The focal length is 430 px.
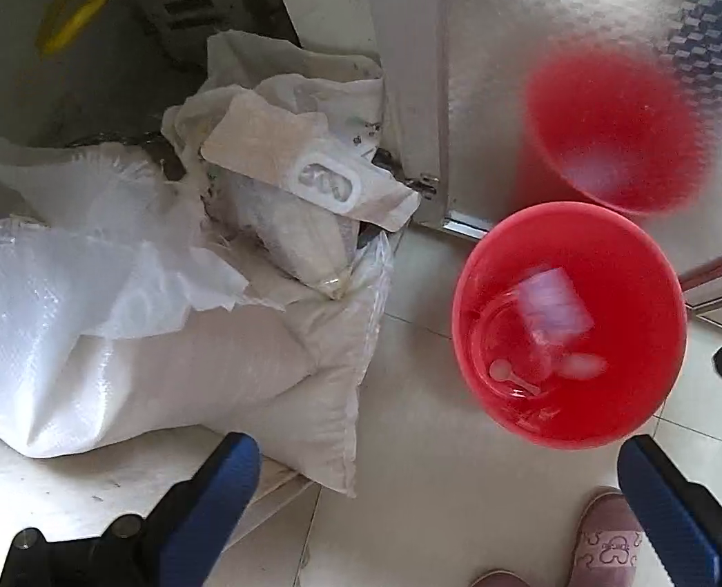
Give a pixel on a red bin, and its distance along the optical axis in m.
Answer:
(630, 401), 0.334 m

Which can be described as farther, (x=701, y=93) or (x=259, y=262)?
(x=259, y=262)

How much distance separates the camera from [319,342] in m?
0.423

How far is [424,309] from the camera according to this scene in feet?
1.886

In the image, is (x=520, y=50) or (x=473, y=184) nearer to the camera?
(x=520, y=50)

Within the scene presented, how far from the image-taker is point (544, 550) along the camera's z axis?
0.480 meters

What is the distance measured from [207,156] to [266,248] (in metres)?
0.135

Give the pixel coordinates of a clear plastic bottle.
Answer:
(551, 308)

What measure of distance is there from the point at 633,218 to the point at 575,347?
185mm

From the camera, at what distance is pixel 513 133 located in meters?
0.286

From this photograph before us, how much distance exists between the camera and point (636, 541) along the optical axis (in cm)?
41.7

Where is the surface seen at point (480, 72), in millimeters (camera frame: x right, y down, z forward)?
(70, -141, 232)

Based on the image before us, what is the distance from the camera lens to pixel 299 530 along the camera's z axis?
54.0 centimetres

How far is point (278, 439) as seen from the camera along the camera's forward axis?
40.2cm

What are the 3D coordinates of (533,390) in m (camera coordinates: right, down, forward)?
(0.204, 0.116, 0.463)

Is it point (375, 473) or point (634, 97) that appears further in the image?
point (375, 473)

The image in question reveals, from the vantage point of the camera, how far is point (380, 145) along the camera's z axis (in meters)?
0.361

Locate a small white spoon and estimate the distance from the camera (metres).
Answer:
[509, 377], 0.478 metres

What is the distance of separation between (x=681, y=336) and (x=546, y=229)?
0.160 m

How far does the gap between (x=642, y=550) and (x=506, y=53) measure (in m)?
0.656
